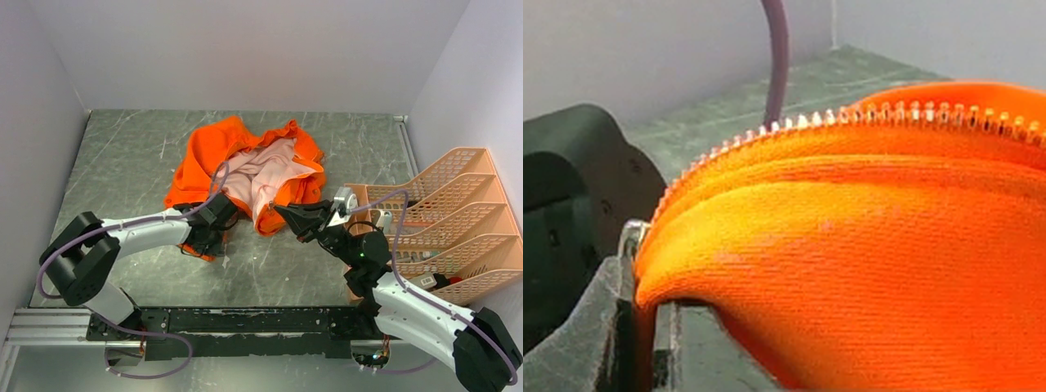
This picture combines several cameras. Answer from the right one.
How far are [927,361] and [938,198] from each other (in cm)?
2.5

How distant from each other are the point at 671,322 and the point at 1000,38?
75.7 centimetres

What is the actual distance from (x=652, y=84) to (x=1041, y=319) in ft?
2.593

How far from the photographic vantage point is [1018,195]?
0.425 ft

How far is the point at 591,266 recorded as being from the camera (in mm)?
247

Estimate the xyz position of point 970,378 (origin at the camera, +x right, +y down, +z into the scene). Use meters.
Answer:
(0.027, 0.027, 0.125)

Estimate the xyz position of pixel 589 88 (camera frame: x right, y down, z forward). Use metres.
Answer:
(-0.209, -0.114, 0.842)

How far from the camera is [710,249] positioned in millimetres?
120

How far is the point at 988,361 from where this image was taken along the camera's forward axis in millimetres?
126

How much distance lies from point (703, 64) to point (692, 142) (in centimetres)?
14.1

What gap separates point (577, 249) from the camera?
0.246m

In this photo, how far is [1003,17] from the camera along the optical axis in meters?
0.799

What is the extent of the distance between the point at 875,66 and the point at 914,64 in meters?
0.044

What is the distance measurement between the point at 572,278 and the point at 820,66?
2.422ft

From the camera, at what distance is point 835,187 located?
13.1 cm

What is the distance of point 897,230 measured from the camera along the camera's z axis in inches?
4.88

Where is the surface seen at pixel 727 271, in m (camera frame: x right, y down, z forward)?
(-0.009, 0.011, 0.118)

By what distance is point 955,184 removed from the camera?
0.130 metres
